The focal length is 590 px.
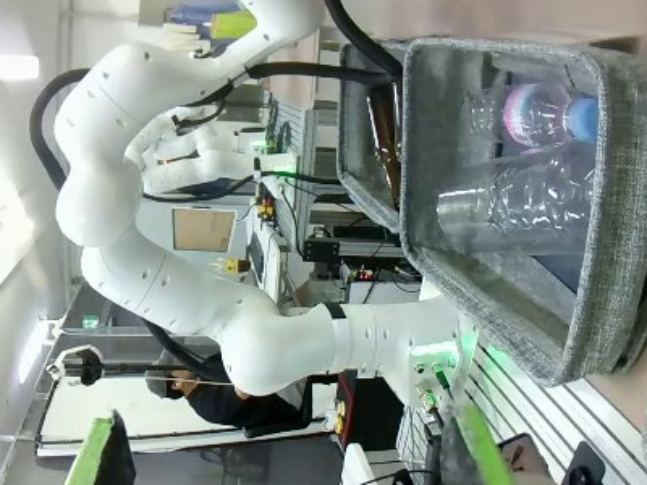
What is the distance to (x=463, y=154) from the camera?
587 millimetres

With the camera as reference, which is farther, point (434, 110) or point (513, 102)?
point (434, 110)

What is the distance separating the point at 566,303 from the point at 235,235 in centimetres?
302.4

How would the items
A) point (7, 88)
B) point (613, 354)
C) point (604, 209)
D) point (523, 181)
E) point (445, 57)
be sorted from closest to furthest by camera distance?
point (604, 209) < point (613, 354) < point (523, 181) < point (445, 57) < point (7, 88)

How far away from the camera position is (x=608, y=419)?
57.1 centimetres

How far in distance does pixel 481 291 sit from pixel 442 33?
390 mm

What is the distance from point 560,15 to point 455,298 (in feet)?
0.904

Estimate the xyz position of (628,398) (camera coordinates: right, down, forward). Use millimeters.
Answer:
(227, 111, 381)

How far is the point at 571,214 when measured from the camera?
0.392m

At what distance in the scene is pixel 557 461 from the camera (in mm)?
660

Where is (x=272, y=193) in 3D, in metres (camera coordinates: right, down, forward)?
(-0.219, -0.214, 2.514)

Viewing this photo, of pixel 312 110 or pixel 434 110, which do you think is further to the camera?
pixel 312 110

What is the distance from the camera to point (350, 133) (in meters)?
0.904

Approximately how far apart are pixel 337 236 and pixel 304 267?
1.092ft

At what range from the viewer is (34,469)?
11.264 ft

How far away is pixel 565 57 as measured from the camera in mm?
318

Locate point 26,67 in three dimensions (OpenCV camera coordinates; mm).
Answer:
(-2360, -1451, 4140)

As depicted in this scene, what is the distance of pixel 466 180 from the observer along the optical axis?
543mm

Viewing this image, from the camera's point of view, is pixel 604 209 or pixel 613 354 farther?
pixel 613 354

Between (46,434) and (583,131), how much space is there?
4.033 metres

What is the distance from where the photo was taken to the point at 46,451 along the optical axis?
338.9 centimetres

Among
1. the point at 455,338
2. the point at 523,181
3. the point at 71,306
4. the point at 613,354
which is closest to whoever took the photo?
the point at 613,354

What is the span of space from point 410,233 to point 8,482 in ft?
12.740
